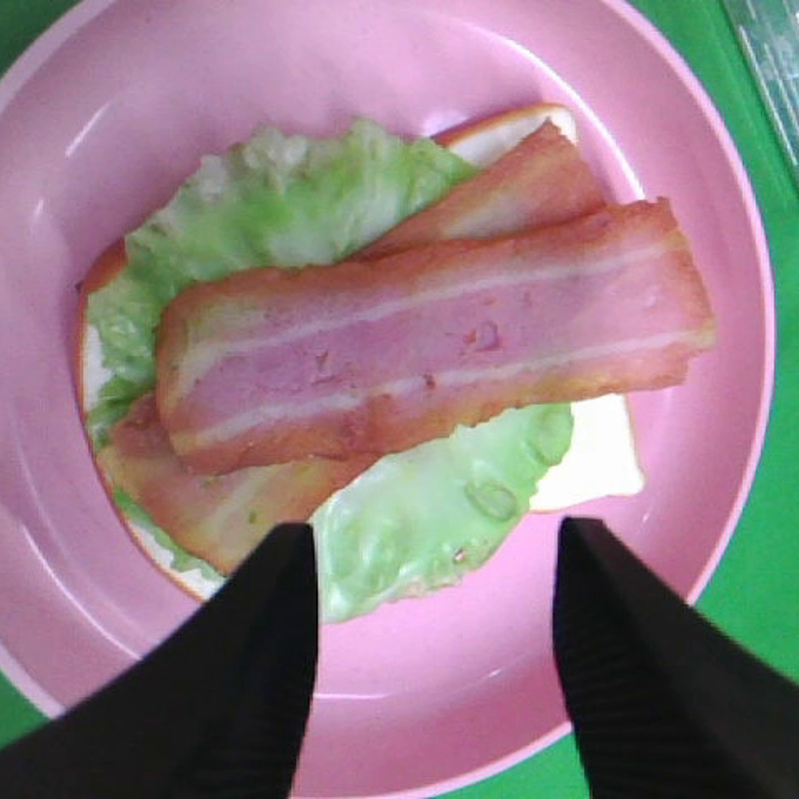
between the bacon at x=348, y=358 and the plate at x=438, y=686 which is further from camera The plate
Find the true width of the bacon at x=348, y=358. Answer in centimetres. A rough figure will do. 4 cm
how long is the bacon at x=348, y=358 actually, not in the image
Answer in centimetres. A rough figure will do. 14 cm
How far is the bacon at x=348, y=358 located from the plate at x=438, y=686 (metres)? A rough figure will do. 0.10 m
